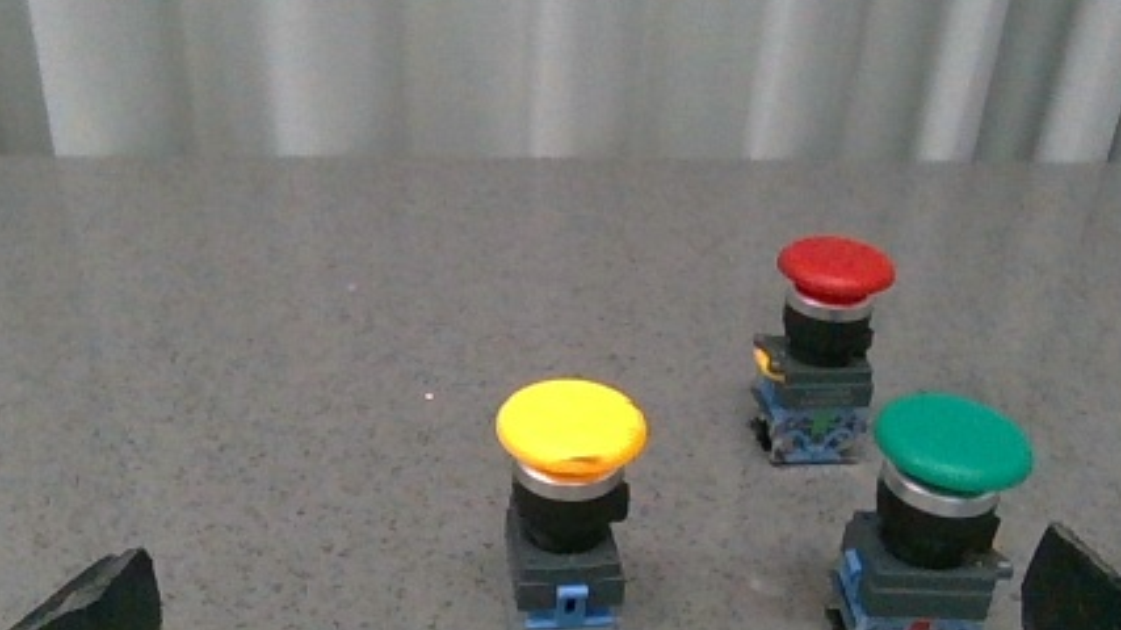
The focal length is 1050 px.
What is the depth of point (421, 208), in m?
0.590
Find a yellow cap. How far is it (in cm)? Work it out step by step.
Location: (568, 429)
Edge pixels: (497, 430), (647, 430)
Apparent size = 647 − 497 = 150 px
Actual size ≈ 3.8 cm
Depth = focal length × actual size / apparent size = 1050 × 3.8 / 150 = 26.6 cm
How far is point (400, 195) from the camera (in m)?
0.612
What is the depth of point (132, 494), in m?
0.358
